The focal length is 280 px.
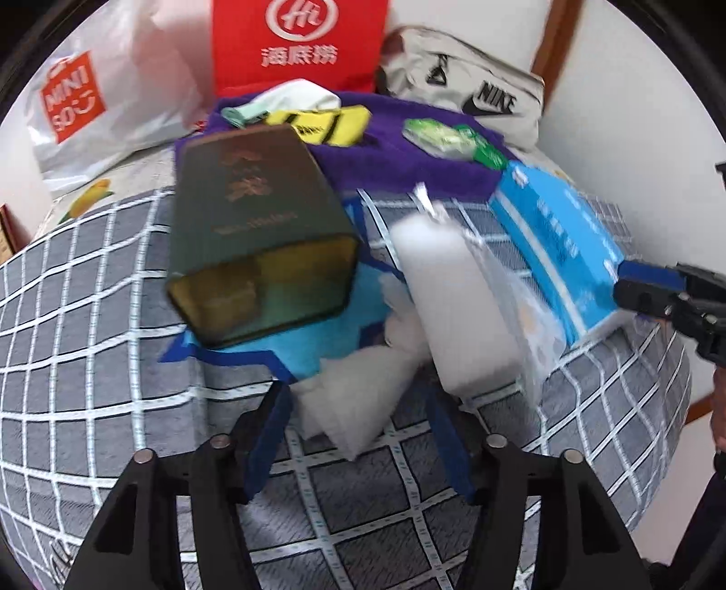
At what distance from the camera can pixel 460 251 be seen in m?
0.11

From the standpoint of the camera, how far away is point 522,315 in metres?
0.17

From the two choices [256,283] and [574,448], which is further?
[574,448]

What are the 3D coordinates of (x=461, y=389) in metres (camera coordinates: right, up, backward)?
(0.038, -0.028, -0.096)

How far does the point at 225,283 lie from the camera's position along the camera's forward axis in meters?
0.10

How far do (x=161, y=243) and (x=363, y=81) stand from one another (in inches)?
13.72

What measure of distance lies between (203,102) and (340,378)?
40.6 cm

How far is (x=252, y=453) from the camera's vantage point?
0.07 meters

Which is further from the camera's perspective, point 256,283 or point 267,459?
point 256,283

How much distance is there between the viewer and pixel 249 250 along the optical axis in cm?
8.9

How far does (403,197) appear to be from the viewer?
0.21 metres

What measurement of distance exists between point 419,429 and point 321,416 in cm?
4.7

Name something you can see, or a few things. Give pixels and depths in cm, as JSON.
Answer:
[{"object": "dark green tin", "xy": [254, 245], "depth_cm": 9.0}, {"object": "crumpled white pouch", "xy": [359, 400], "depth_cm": 11.3}]

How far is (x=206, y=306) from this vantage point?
0.10 metres

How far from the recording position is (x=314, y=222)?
10.0cm

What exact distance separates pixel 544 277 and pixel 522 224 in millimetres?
49

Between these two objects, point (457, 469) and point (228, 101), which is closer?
point (457, 469)

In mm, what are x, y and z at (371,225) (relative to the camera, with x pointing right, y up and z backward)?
(10, 64, -190)
